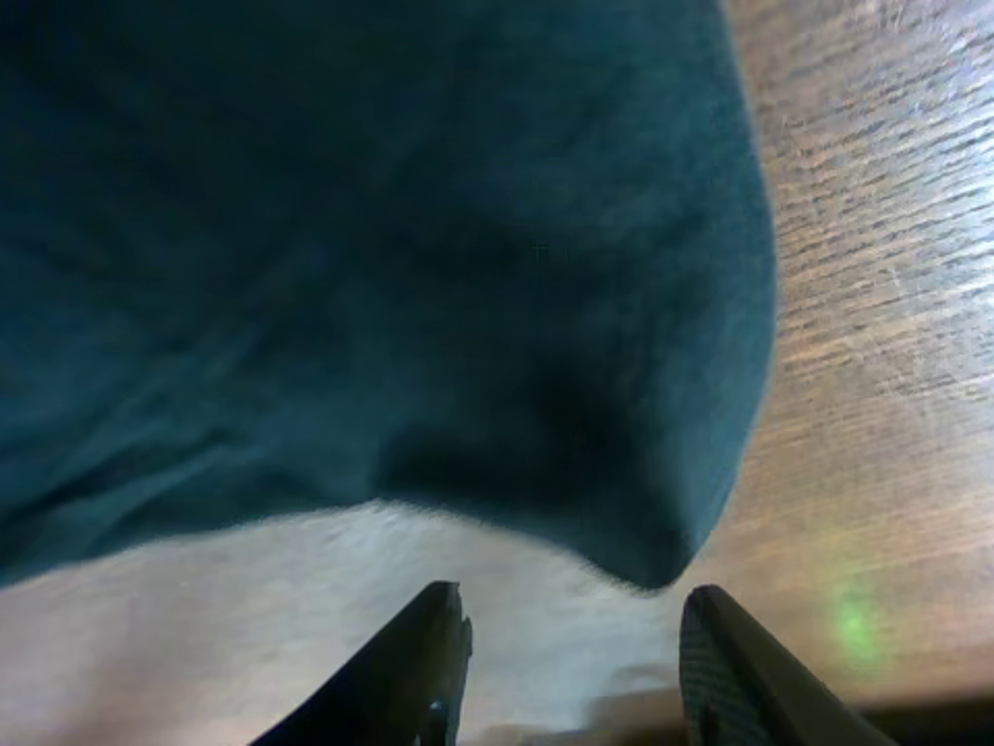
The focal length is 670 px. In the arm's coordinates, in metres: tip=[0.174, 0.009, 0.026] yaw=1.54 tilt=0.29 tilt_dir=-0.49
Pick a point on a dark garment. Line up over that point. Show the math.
Dark garment: at (344, 257)
Spot straight below the gripper: (596, 451)
Offset right in the picture ≈ -0.041 m
Offset up in the picture ≈ 0.034 m
Picture right, in the arm's axes = (cos(yaw), sin(yaw)) = (cos(1.54), sin(1.54)) = (0.031, 1.000)
Picture up, in the arm's axes = (-sin(yaw), cos(yaw)) = (-1.000, 0.031)
Move = offset right × picture right + offset up × picture up = -0.041 × (0.031, 1.000) + 0.034 × (-1.000, 0.031) = (-0.035, -0.040) m
Goal = tip + move = (0.174, 0.009) + (-0.035, -0.040) = (0.139, -0.031) m
Length of the move = √((-0.035)² + (-0.040)²) = 0.053 m
Lined up to begin with (within 0.02 m)? 0.053 ≥ 0.02, so no
